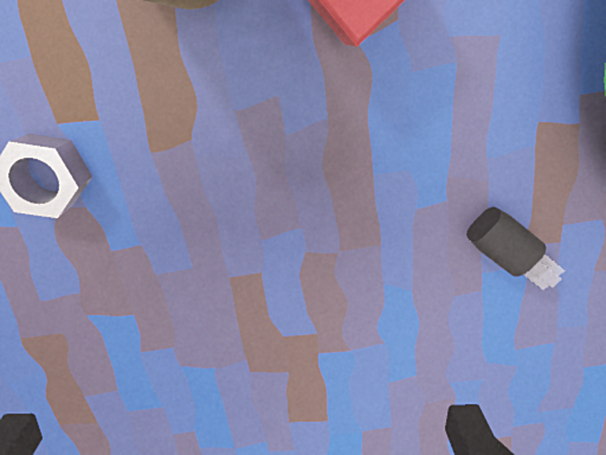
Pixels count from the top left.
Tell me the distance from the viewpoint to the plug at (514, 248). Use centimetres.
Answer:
17.6 centimetres.
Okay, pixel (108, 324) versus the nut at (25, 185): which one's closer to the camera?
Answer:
The nut at (25, 185).
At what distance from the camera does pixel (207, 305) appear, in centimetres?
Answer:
19.6 centimetres.
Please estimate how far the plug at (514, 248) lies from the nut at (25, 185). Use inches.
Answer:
7.3 inches.
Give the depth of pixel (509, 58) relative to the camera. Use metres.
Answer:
0.161 metres.
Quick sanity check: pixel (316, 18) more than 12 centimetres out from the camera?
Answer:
Yes.
